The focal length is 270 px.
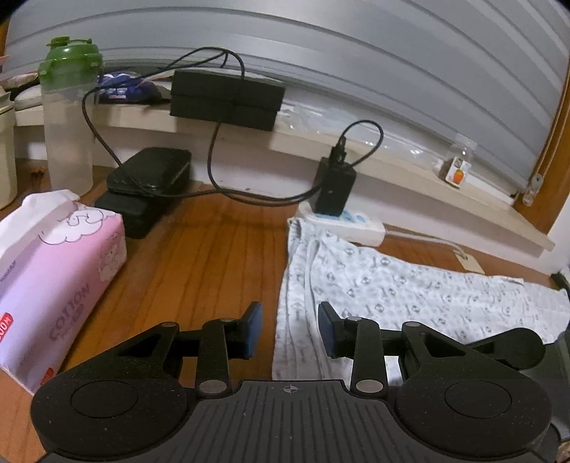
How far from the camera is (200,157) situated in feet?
1.211

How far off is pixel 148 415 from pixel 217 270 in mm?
214

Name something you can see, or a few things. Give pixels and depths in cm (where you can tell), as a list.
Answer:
- white garment [392,289]: 27.7 cm
- power strip [349,224]: 35.2 cm
- wooden table [200,267]: 25.2 cm
- black adapter [333,189]: 32.5 cm
- green-lidded bottle [70,125]
- black case [150,178]: 25.5 cm

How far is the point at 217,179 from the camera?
1.287ft

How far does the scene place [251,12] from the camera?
0.296 metres

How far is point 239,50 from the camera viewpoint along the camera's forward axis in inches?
13.15

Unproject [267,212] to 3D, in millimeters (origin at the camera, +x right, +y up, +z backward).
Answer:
(-35, 40, -372)

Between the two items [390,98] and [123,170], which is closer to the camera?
[123,170]

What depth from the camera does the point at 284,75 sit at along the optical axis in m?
0.362

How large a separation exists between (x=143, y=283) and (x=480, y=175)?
2.195 feet

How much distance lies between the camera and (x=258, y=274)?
0.269 metres

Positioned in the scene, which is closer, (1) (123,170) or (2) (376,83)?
(1) (123,170)

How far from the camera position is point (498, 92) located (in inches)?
14.36

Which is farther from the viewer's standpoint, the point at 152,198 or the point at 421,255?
the point at 421,255

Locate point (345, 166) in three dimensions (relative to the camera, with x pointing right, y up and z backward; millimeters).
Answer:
(65, 92, -318)

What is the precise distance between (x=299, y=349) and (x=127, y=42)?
50.9 centimetres

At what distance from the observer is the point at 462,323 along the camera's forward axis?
26.8 centimetres

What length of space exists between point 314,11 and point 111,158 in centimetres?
40.2
